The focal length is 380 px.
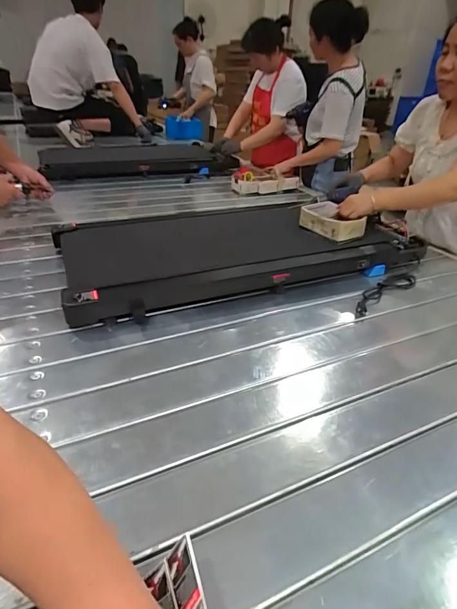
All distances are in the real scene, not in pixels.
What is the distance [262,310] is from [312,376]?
0.255 m

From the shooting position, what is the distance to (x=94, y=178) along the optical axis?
6.700ft

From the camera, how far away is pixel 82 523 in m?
0.244

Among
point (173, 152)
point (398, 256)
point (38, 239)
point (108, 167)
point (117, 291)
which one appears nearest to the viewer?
point (117, 291)

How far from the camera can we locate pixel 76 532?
0.786ft

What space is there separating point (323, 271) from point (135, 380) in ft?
2.075

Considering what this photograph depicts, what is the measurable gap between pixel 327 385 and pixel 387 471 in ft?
0.623

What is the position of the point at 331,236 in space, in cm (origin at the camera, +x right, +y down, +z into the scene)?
(31.2, -20.5, 115.8)

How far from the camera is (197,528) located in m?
0.476

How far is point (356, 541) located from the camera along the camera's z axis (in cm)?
47.6

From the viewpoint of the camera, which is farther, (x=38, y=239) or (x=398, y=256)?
(x=38, y=239)

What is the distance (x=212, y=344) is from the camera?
813mm

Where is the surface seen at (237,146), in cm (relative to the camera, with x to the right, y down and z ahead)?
(5.4, -98.8, 239.5)

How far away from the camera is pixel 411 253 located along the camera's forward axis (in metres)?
1.172

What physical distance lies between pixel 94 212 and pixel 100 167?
55.4 cm

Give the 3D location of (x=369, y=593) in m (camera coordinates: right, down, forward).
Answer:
(0.156, 0.322, 0.426)

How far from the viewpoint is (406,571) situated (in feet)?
1.474

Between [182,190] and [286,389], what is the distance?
1.558m

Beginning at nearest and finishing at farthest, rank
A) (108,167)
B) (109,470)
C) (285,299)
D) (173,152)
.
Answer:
(109,470)
(285,299)
(108,167)
(173,152)

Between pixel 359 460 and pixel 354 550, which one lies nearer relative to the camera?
pixel 354 550

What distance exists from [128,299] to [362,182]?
101.6 cm

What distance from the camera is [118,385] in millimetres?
692

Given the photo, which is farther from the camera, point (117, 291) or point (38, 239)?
point (38, 239)
